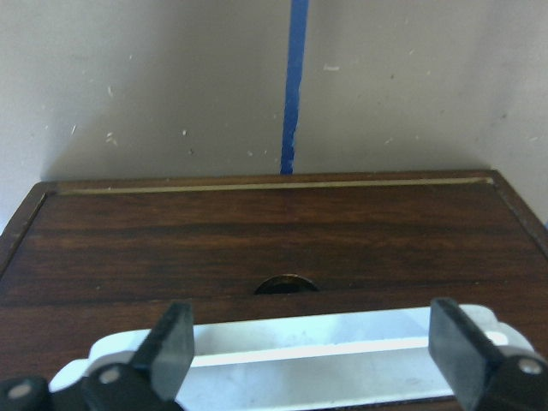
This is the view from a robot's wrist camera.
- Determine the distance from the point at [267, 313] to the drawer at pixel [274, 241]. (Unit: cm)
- Approximately 6.1 centimeters.
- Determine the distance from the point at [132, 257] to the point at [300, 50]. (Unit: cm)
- Approximately 16.1 centimeters.
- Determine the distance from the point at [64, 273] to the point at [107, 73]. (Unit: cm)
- Approximately 12.3 centimeters.
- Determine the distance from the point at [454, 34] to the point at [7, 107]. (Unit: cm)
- Approximately 28.5 centimeters.
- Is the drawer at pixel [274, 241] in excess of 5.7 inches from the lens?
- Yes.
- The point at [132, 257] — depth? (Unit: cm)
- Approximately 24.1 centimeters.
